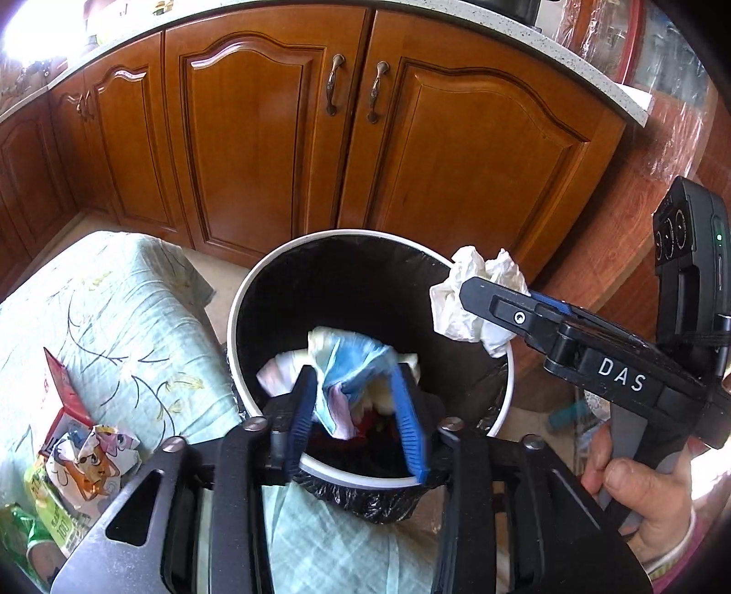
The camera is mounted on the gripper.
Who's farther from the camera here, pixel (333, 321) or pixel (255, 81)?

pixel (255, 81)

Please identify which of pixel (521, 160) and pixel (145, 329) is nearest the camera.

pixel (145, 329)

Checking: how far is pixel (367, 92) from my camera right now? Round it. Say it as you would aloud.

thirty-six centimetres

